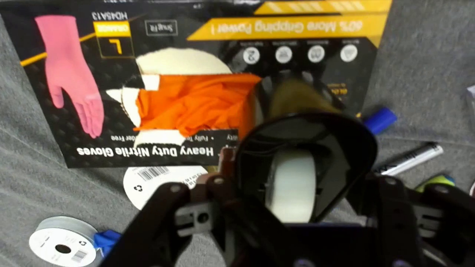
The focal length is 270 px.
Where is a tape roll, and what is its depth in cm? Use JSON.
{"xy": [61, 239], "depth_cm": 34.9}
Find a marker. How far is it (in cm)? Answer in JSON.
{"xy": [431, 150], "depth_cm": 28.2}
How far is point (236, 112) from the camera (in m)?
0.209
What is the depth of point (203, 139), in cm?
22.3
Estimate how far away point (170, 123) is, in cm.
21.4
